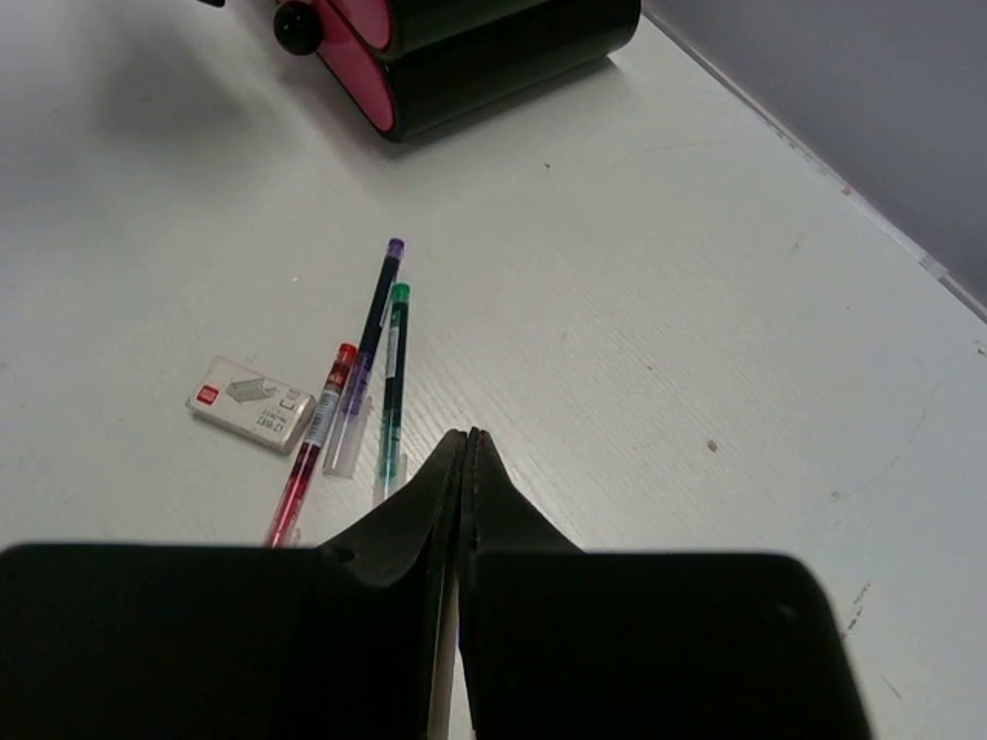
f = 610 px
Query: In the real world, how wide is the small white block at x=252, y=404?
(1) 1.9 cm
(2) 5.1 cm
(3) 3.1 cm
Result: 3
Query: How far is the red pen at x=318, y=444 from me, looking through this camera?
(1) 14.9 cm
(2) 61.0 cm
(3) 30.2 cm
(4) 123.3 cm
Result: 3
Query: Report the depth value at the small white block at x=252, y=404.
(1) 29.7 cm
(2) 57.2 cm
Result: 1
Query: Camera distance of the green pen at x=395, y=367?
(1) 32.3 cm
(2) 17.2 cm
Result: 1
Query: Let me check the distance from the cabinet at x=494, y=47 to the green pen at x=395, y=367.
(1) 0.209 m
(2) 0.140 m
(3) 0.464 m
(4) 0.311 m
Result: 1
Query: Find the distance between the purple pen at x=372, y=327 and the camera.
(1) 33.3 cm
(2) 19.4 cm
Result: 1
